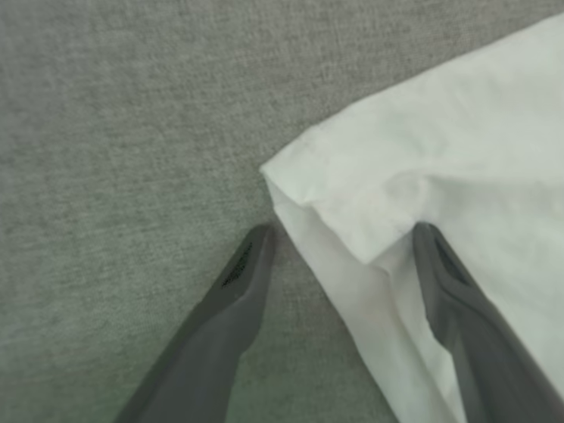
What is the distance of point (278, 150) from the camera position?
86mm

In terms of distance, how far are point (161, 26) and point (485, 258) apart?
9.6 centimetres

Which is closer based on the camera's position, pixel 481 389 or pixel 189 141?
pixel 481 389

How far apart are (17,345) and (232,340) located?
0.054m

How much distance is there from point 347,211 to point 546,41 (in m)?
0.062

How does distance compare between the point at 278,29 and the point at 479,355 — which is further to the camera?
the point at 278,29

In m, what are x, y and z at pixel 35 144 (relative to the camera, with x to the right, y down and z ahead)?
(-0.054, -0.015, 0.088)

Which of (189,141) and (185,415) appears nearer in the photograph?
(185,415)

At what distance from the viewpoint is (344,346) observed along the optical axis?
0.087 metres

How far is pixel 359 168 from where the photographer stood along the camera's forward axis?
0.280 ft

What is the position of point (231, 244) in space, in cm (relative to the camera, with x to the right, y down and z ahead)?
(-1.2, 0.8, 8.8)

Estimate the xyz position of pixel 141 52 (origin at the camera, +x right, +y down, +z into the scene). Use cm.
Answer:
(-3.1, -3.5, 8.5)

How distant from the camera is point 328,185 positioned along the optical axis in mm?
86

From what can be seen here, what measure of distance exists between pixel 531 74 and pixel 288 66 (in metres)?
0.058

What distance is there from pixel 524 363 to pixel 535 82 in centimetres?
6.5

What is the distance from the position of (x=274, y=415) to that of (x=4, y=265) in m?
0.072

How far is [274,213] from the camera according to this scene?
87 mm

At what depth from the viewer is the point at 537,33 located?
77 millimetres

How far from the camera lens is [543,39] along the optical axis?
0.256 feet

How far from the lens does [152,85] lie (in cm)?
8.6

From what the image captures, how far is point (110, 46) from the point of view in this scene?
0.085 m
